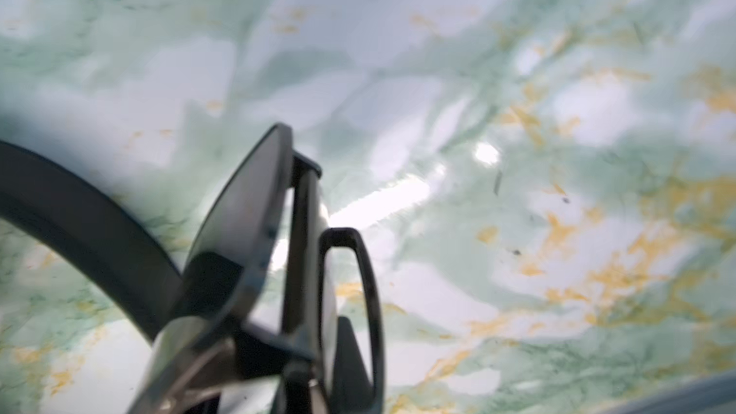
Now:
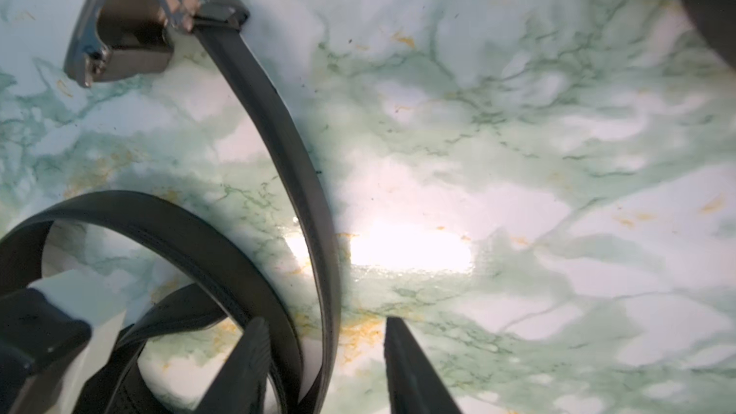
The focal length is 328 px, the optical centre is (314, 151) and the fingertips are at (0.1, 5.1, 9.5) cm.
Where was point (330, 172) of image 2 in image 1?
[1, 133]
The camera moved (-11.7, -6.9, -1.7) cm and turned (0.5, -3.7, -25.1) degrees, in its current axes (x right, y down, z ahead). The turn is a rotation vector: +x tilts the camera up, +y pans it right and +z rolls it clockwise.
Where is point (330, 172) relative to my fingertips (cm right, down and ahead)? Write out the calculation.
Match in image 1: (1, 133)
Lens distortion: small
With the camera's turn undone = (1, 133) rotated by (-0.5, 3.7, 25.1) degrees = (73, 17)
Disparity in x = 73 − 330 = -257 px
Pixels from centre = 73 − 314 = -241 px
Depth = (focal length × move right − pixels from centre × move ahead) / disparity = (328 × (-11.7) − (-241) × (-1.7)) / (-257) = (-3837.6 − 409.7) / (-257) = -4247.3 / (-257) = 16.5 cm
Right of the camera = (x − centre x) × depth / focal length = (330 − 314) × 16.5 / 328 = 0.8 cm
Down from the camera = (y − centre y) × depth / focal length = (172 − 151) × 16.5 / 328 = 1.1 cm
From the fingertips = (right, down, depth) − fingertips = (0.8, 1.1, 16.5) − (0.1, 5.1, 9.5) = (0.7, -4.0, 7.0) cm
Between the fingers? no
